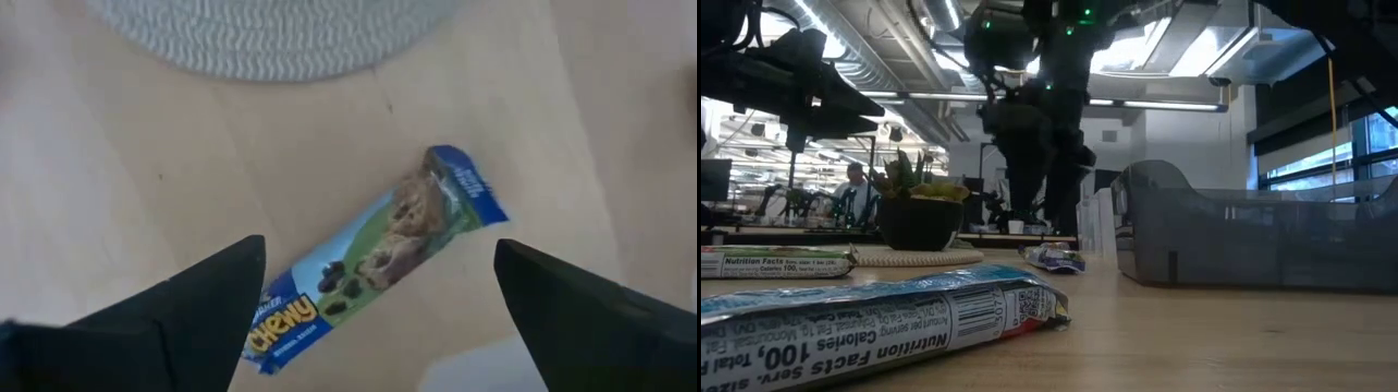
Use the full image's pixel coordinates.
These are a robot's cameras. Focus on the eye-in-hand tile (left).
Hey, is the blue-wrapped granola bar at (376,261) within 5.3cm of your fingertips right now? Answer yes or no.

yes

